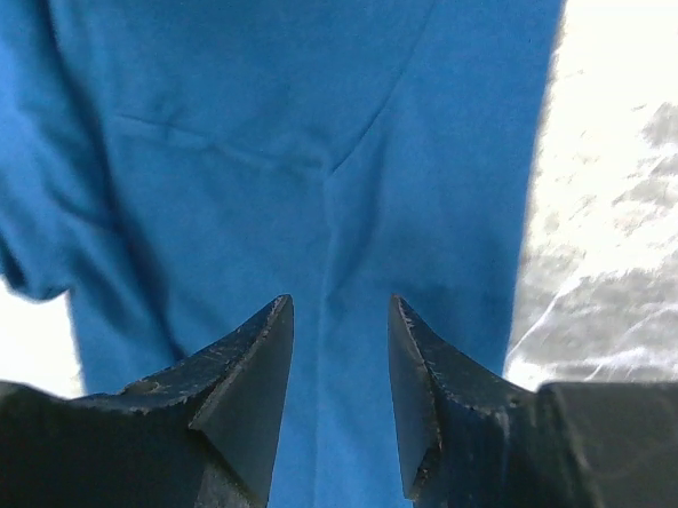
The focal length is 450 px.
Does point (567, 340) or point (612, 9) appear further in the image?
point (567, 340)

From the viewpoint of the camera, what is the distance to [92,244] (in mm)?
218

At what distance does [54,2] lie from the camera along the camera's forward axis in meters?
0.213

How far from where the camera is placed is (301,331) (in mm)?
201

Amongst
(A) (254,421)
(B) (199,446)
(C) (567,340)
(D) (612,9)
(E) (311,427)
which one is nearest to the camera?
(B) (199,446)

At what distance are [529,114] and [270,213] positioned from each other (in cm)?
10.8

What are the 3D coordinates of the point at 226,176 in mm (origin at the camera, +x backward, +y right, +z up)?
(-200, -49, 34)

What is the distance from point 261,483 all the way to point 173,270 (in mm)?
141

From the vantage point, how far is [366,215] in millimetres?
174

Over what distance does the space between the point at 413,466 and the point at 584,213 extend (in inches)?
4.09

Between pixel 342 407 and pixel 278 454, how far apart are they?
55 millimetres

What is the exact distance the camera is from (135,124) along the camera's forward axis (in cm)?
21.3

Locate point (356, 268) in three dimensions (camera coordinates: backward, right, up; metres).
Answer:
(-0.179, 0.007, -0.006)

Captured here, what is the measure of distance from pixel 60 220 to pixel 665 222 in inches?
10.10

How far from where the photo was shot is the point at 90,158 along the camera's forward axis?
0.220m

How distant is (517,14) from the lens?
0.138 m

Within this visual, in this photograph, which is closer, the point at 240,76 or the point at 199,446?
the point at 199,446

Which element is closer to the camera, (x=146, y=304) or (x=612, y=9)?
(x=612, y=9)

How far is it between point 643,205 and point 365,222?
0.306 feet

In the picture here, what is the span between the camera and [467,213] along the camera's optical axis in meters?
0.159

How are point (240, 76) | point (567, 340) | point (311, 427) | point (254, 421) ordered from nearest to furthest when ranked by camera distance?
1. point (254, 421)
2. point (567, 340)
3. point (240, 76)
4. point (311, 427)

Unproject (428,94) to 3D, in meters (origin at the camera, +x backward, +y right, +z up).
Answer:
(-0.156, 0.031, 0.056)

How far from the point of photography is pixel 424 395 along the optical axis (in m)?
0.073
